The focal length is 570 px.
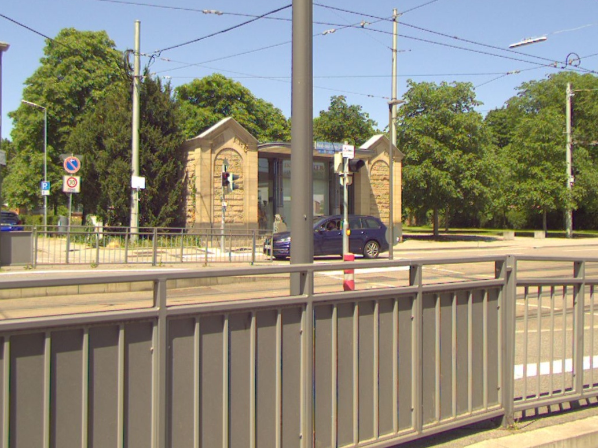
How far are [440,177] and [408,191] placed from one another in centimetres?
206

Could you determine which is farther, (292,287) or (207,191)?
(207,191)

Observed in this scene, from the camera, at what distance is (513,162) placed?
4237cm

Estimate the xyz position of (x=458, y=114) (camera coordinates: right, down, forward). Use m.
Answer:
(9.01, -6.05, 33.56)

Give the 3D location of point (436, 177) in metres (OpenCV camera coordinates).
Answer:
(7.38, -2.47, 31.94)

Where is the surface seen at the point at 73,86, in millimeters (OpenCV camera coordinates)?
(-14819, -8709, 35846)

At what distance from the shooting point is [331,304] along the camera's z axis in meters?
9.43

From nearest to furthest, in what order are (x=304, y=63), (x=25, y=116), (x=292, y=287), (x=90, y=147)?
(x=304, y=63)
(x=292, y=287)
(x=90, y=147)
(x=25, y=116)

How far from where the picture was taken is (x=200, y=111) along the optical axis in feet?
138

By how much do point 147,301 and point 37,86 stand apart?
30965 millimetres

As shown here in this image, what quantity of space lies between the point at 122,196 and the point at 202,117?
21.1m

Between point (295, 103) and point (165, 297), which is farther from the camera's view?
point (165, 297)

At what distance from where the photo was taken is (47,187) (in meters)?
34.8

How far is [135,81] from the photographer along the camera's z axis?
957 inches

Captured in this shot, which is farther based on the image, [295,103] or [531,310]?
[531,310]

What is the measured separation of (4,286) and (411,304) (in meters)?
6.81

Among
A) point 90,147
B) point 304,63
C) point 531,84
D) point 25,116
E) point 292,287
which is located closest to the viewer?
point 304,63

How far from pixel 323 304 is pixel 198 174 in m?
15.0

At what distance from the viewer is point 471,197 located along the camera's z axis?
34.2 meters

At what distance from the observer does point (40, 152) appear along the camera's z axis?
113 ft

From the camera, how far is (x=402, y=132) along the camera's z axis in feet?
116

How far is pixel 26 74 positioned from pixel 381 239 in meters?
30.4

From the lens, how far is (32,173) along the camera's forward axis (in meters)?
34.7
